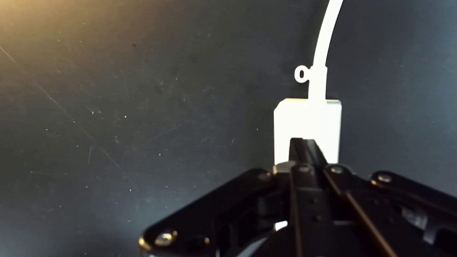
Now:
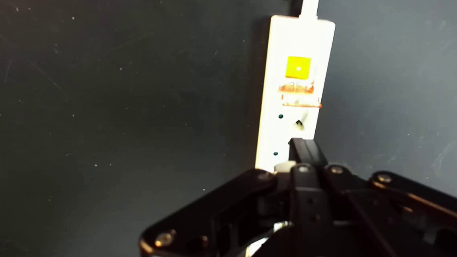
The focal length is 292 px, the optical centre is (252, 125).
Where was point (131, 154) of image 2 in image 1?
hidden
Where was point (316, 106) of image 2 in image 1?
hidden
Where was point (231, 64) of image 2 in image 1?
[248, 150]
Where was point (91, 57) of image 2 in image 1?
[139, 145]
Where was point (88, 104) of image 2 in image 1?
[140, 182]
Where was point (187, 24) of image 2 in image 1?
[206, 115]
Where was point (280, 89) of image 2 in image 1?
hidden
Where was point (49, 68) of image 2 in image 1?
[113, 154]
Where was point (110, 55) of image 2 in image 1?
[151, 143]
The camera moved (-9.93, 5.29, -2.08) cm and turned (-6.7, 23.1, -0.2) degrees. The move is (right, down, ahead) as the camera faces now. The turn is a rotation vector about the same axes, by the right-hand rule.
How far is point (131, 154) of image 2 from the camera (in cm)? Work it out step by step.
In image 1: hidden, so can't triangulate
Estimated depth ≈ 32.7 cm
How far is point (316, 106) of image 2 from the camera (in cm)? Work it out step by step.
In image 1: hidden, so can't triangulate
Estimated depth ≈ 28.7 cm
